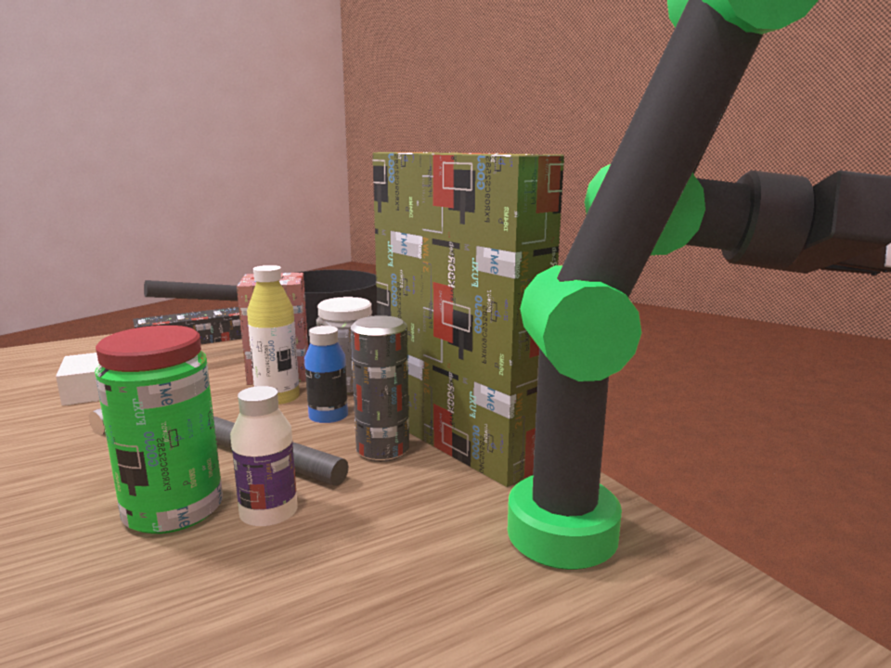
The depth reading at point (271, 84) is 163 in.
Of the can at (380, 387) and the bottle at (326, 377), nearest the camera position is the can.
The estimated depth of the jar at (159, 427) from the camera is 18 in.
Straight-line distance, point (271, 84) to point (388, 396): 162 in.
